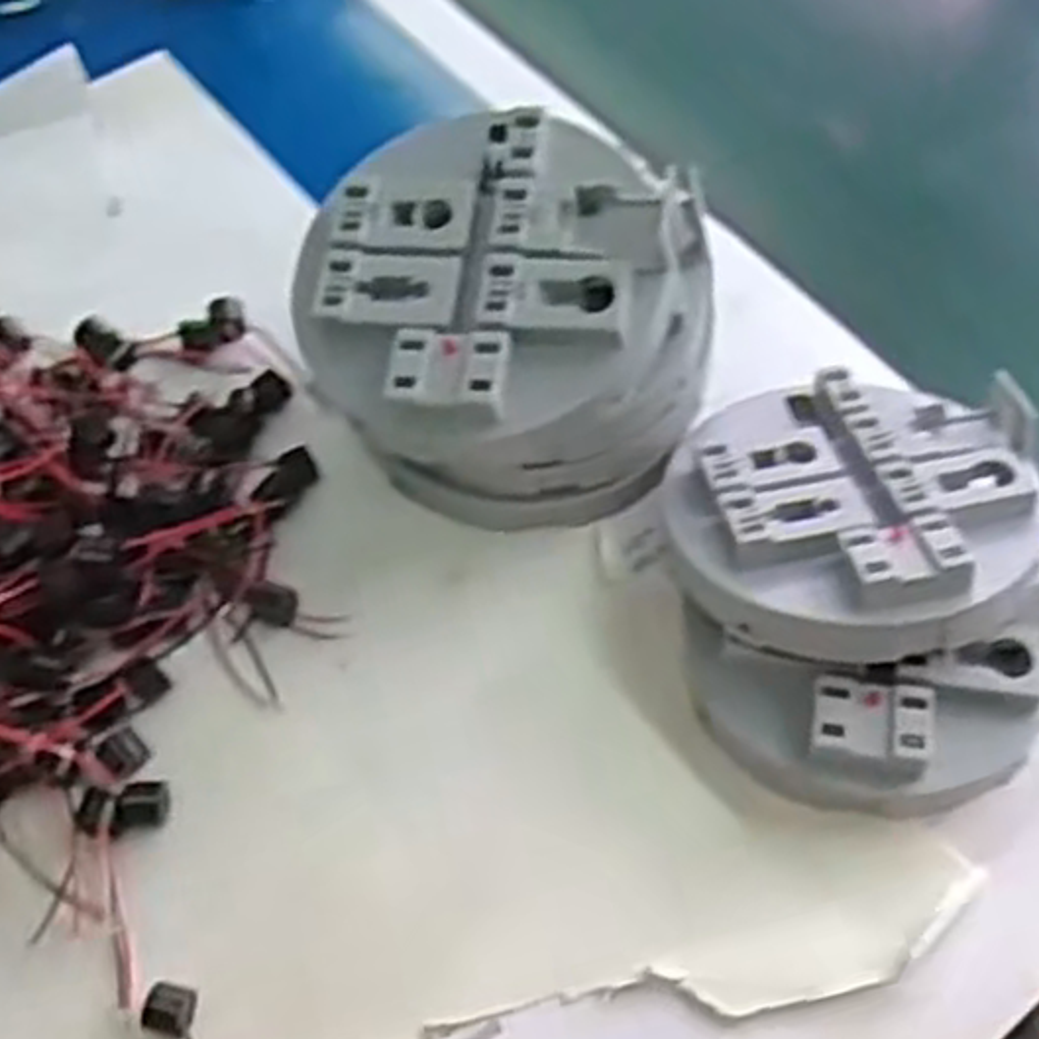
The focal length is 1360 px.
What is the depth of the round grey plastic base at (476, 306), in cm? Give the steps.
Endpoints: (291, 289), (713, 289)
True size ~ 11.4 cm
Apparent size = 713 - 291 = 422 px
Depth = focal length * true size / apparent size = 1360 * 11.4 / 422 = 36.7 cm
